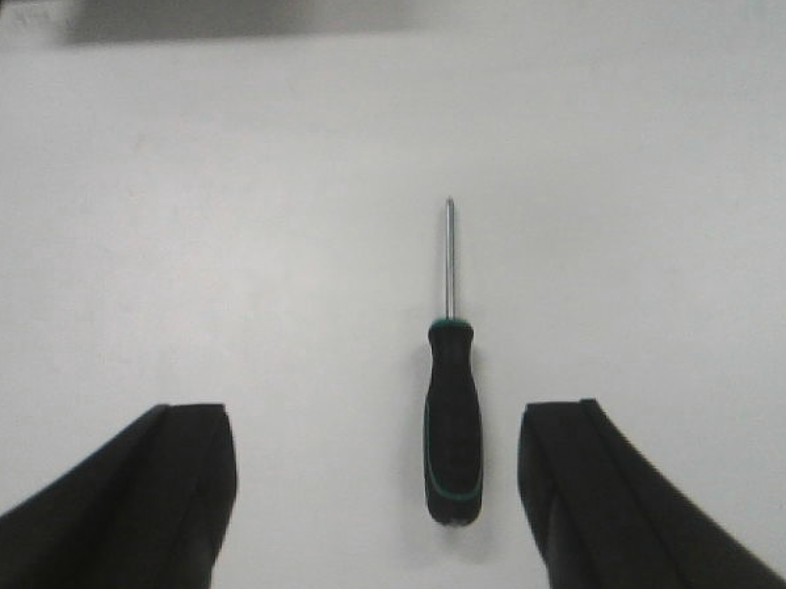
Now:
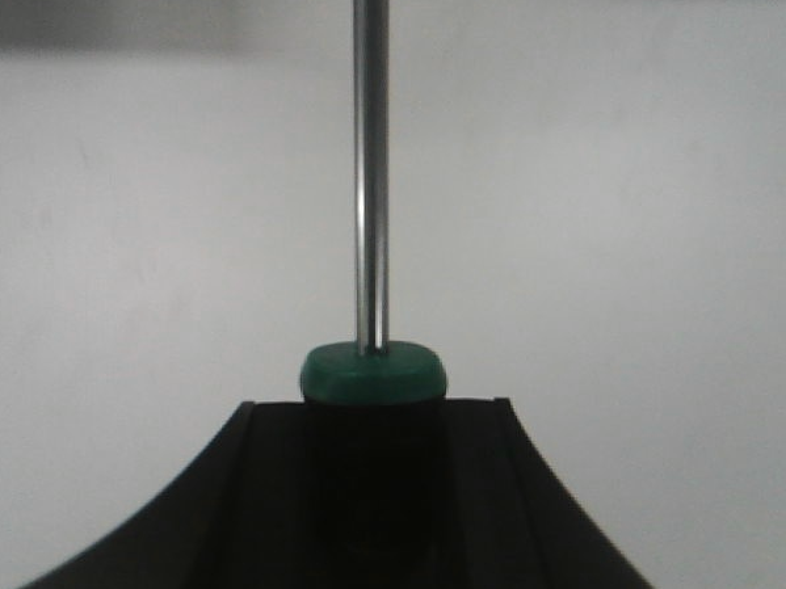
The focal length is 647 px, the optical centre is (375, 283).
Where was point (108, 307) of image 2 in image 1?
[319, 163]
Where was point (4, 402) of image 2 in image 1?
[246, 221]
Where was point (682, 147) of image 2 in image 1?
out of view
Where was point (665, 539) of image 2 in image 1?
out of view
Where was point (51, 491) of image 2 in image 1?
[279, 279]
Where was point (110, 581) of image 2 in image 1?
on the gripper
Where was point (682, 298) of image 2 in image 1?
out of view
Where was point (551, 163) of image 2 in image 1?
[690, 55]
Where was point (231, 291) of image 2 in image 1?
[412, 153]
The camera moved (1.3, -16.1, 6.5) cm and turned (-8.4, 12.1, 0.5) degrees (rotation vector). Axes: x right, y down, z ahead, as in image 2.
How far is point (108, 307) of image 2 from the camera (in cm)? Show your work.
Match in image 1: (319, 163)
Lens distortion: small
Without the rotation = (319, 163) rotated by (8.4, -12.1, -0.5) degrees = (169, 55)
Shift in y = 55 − 307 = -252 px
Pixels from centre = 55 − 283 = -228 px
Depth = (focal length × move down − pixels from centre × move ahead) ÷ shift = (647 × (-16.1) − (-228) × 6.5) ÷ (-252) = (-10416.7 − (-1482)) ÷ (-252) = -8934.7 ÷ (-252) = 35.5 cm
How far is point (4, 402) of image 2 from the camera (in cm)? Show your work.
Match in image 1: (246, 221)
Lens distortion: small
Without the rotation = (246, 221) rotated by (8.4, -12.1, -0.5) degrees = (88, 117)
Shift in y = 117 − 402 = -285 px
Pixels from centre = 117 − 283 = -166 px
Depth = (focal length × move down − pixels from centre × move ahead) ÷ shift = (647 × (-16.1) − (-166) × 6.5) ÷ (-285) = (-10416.7 − (-1079)) ÷ (-285) = -9337.7 ÷ (-285) = 32.8 cm
